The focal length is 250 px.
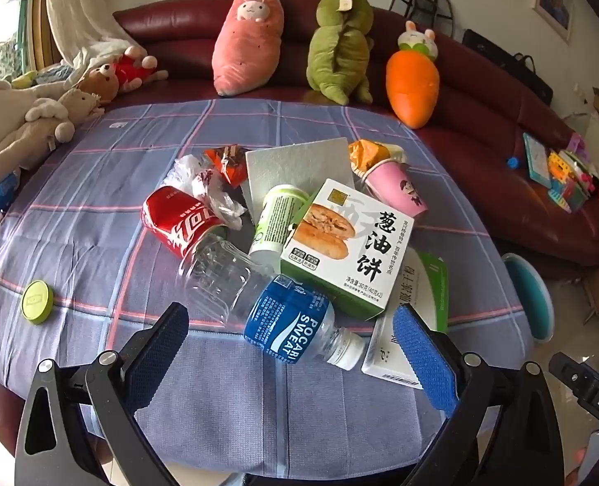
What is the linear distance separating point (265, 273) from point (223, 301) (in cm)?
3.9

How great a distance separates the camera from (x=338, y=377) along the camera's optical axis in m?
0.203

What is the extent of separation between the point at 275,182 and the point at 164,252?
0.489 feet

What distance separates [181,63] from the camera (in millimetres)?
834

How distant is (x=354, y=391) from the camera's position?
19.6 cm

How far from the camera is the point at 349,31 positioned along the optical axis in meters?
0.652

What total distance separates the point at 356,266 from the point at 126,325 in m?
0.222

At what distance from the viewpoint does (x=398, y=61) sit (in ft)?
2.465

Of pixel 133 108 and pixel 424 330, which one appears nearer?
pixel 424 330

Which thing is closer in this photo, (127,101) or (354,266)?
(354,266)

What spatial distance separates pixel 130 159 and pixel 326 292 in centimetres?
40.0

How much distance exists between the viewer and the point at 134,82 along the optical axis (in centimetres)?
64.1

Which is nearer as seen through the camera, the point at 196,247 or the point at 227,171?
the point at 196,247

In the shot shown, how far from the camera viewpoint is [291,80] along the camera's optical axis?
853 millimetres

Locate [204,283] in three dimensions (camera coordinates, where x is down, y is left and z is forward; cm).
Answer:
(3.1, 7.2, 18.2)

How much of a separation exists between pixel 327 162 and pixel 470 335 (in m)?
0.278

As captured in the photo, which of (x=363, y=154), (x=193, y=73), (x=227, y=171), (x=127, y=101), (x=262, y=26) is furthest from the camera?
(x=193, y=73)

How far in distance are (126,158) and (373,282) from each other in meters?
0.440

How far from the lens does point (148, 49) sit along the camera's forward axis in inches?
30.03

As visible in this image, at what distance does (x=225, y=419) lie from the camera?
6.46 inches

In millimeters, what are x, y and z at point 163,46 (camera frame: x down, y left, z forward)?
(-911, 621, 776)

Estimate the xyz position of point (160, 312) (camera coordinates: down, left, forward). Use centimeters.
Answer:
(6.8, 13.3, 21.2)

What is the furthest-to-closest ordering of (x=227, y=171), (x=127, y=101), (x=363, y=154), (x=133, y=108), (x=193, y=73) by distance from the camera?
(x=193, y=73) → (x=127, y=101) → (x=133, y=108) → (x=363, y=154) → (x=227, y=171)
